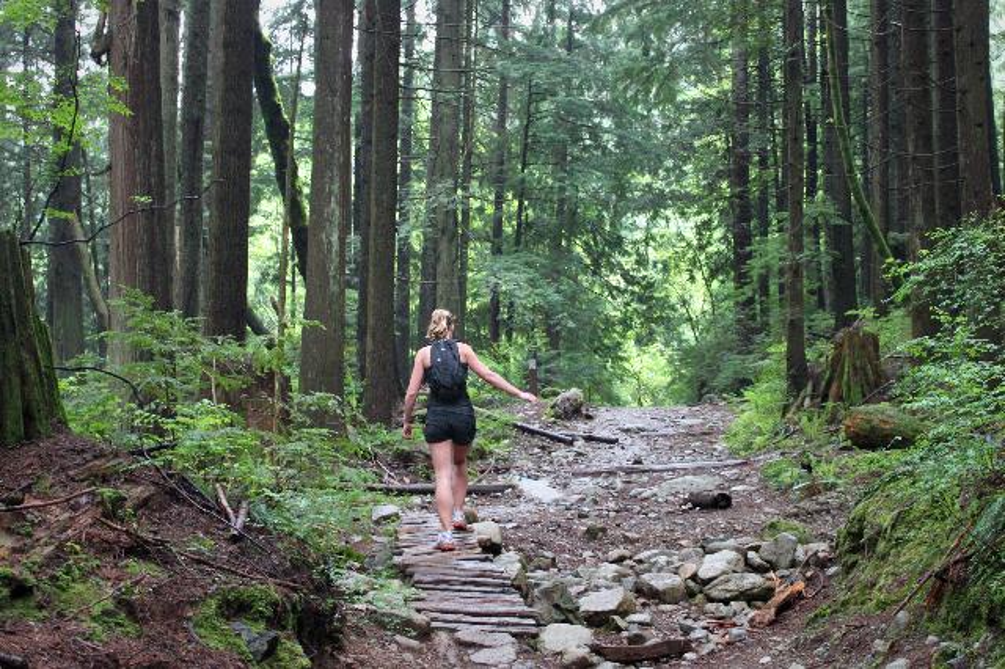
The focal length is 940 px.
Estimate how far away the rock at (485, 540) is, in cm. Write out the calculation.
Opposite edges: (487, 520), (487, 554)
Real size: about 29.6 cm
Size in pixels = 554 - 520 = 34 px
Depth = focal length * real size / size in pixels = 940 * 29.6 / 34 = 818.4 cm
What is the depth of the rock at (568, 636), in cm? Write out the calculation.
Opposite edges: (537, 638), (593, 638)
Real size: about 39.5 cm
Size in pixels = 593 - 537 = 56 px
Depth = focal length * real size / size in pixels = 940 * 39.5 / 56 = 663.0 cm
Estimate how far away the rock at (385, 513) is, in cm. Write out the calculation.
Opposite edges: (370, 518), (399, 508)
Real size: about 30.9 cm
Size in pixels = sqrt((399 - 370)^2 + (518 - 508)^2) = 31 px
Depth = focal length * real size / size in pixels = 940 * 30.9 / 31 = 937.0 cm
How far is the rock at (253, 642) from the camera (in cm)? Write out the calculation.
Opposite edges: (229, 625), (279, 639)
Real size: about 23.1 cm
Size in pixels = sqrt((279 - 229)^2 + (639 - 625)^2) = 52 px
Depth = focal length * real size / size in pixels = 940 * 23.1 / 52 = 417.6 cm
